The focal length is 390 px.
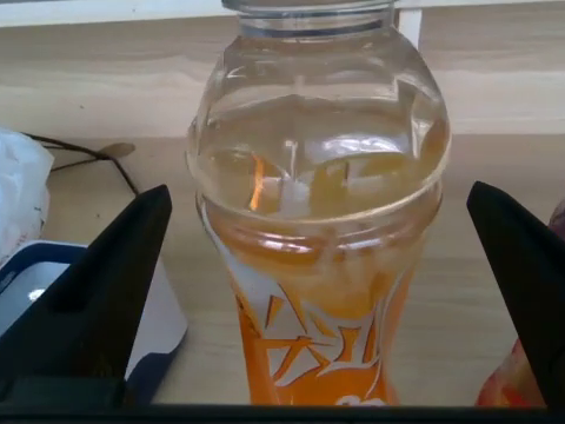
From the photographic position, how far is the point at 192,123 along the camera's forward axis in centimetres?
49.7

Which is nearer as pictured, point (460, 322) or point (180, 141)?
point (460, 322)

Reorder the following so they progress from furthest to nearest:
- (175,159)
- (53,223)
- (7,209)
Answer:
1. (175,159)
2. (53,223)
3. (7,209)

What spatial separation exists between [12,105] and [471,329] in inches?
23.34

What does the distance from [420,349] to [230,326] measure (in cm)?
12.2

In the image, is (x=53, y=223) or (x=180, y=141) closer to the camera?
(x=53, y=223)

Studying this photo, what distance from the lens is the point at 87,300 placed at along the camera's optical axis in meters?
0.080

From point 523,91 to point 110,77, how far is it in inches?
18.82

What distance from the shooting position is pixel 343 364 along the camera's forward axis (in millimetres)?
110

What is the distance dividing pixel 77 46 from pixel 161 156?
0.525 feet

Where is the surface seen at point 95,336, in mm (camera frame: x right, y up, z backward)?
(-36, -24, -75)

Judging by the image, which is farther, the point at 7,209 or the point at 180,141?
the point at 180,141

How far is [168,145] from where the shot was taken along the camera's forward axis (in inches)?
19.52

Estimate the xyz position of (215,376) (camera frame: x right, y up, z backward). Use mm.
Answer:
(-39, -98, -230)

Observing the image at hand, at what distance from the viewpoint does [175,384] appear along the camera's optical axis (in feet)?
0.745

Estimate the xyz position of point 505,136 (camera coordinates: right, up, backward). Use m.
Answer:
(0.257, 0.087, -0.433)

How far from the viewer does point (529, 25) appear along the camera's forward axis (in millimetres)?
366

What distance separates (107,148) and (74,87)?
0.084 metres

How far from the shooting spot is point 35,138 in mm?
492

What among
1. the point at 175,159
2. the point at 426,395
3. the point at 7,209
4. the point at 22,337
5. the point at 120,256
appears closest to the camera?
the point at 22,337

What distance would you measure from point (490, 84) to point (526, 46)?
1.81 inches

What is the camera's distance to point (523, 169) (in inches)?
14.95

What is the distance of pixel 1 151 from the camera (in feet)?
1.178
